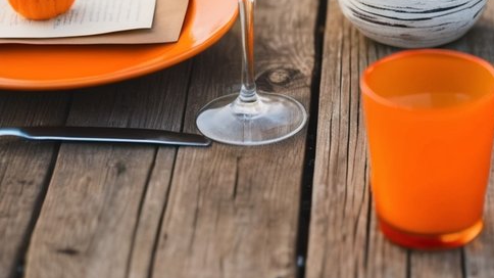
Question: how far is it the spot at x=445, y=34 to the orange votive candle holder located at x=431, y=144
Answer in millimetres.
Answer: 253 mm

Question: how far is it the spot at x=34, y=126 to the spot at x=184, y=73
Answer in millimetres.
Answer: 122 mm

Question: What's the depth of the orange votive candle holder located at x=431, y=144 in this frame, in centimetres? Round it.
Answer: 145 cm

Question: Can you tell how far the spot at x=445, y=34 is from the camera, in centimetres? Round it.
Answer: 170 cm

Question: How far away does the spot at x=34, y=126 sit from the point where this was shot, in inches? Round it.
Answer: 63 in

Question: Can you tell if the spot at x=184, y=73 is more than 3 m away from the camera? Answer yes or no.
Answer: No

